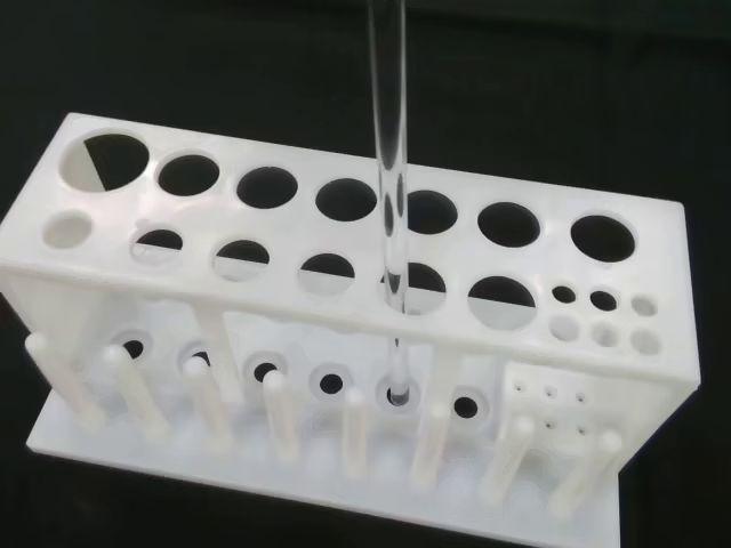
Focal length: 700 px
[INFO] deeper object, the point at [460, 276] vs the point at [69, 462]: the point at [69, 462]
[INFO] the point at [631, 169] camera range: 37.7 centimeters
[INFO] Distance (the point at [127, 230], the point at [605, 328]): 15.7 centimeters
